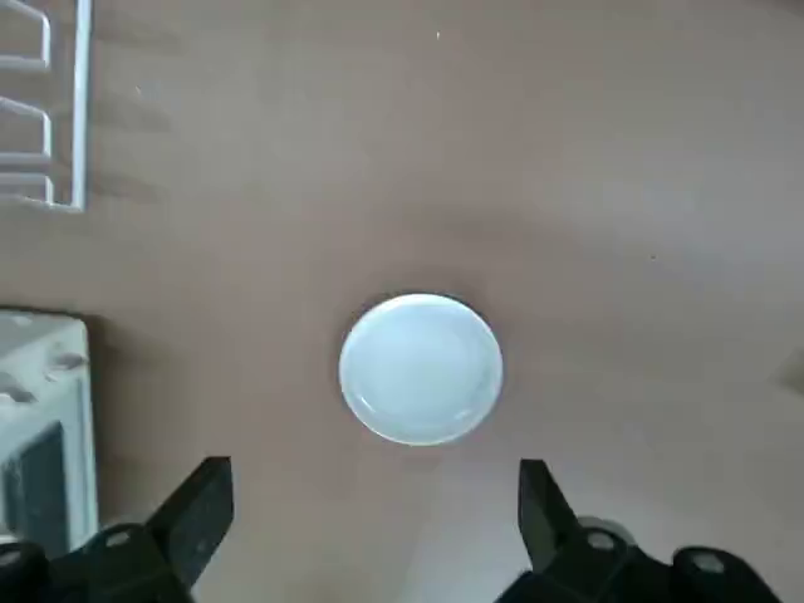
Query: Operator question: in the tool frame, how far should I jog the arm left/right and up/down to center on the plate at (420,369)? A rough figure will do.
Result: right by 2 centimetres; down by 7 centimetres
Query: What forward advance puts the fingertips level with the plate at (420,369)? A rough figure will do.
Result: roughly 41 centimetres
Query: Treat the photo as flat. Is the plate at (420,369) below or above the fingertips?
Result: above
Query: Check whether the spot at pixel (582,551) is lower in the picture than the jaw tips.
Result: yes
